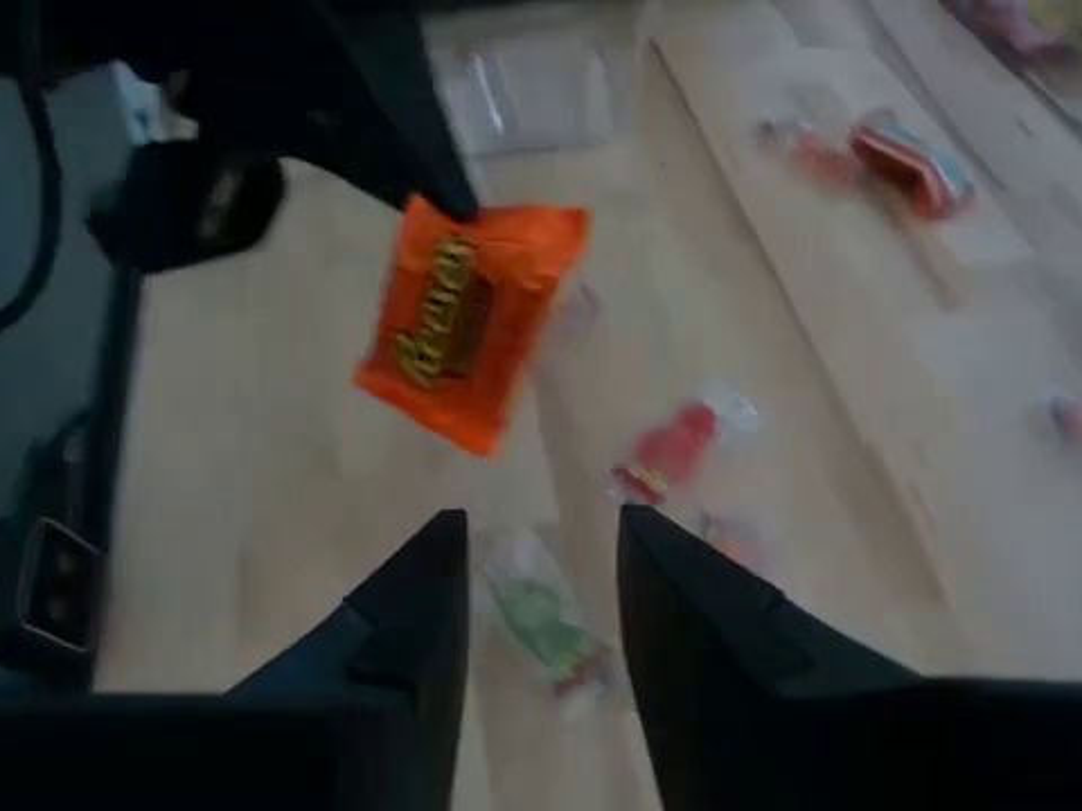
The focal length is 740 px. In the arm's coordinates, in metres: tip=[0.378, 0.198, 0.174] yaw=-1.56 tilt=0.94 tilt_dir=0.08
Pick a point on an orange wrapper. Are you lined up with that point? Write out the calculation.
Orange wrapper: at (479, 271)
Spot straight below the gripper: (536, 737)
Gap right in the picture ~ -0.008 m
Gap up in the picture ~ 0.090 m
Picture right, in the arm's axes = (cos(yaw), sin(yaw)) = (cos(-1.56), sin(-1.56)) = (0.011, -1.000)
Picture up, in the arm's axes = (-sin(yaw), cos(yaw)) = (1.000, 0.011)
Move = gap right * picture right + gap up * picture up = -0.008 * (0.011, -1.000) + 0.090 * (1.000, 0.011) = (0.090, 0.009) m
Goal = tip + move = (0.378, 0.198) + (0.090, 0.009) = (0.468, 0.207) m
Distance to move = sqrt(0.090**2 + 0.009**2) = 0.090 m
Lined up (within 0.02 m)? 0.090 >= 0.02, so no
